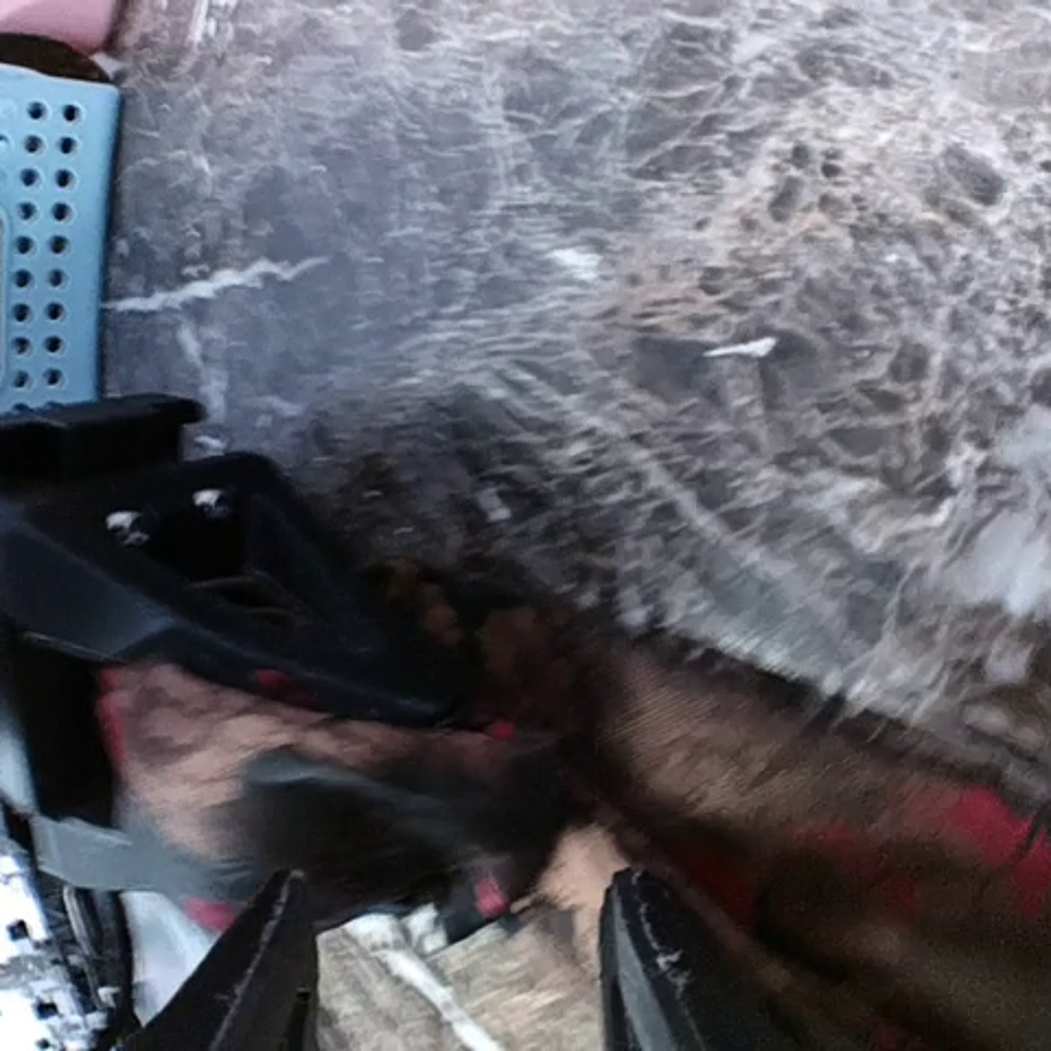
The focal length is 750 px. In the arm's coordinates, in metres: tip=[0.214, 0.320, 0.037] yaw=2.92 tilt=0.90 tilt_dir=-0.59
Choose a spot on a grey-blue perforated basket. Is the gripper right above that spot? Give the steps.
Grey-blue perforated basket: pixel (20, 141)
Going straight down, the gripper lands at: (544, 861)
Error right in the picture ≈ -0.258 m
Error up in the picture ≈ 0.188 m
Picture right, in the arm's axes = (cos(yaw), sin(yaw)) = (cos(2.92), sin(2.92)) = (-0.976, 0.220)
Picture up, in the arm's axes = (-sin(yaw), cos(yaw)) = (-0.220, -0.976)
Move = error right × picture right + error up × picture up = -0.258 × (-0.976, 0.220) + 0.188 × (-0.220, -0.976) = (0.210, -0.240) m
Goal = tip + move = (0.214, 0.320) + (0.210, -0.240) = (0.424, 0.080) m
Length of the move = √(0.210² + (-0.240)²) = 0.319 m
Lined up (within 0.02 m)? 0.319 ≥ 0.02, so no
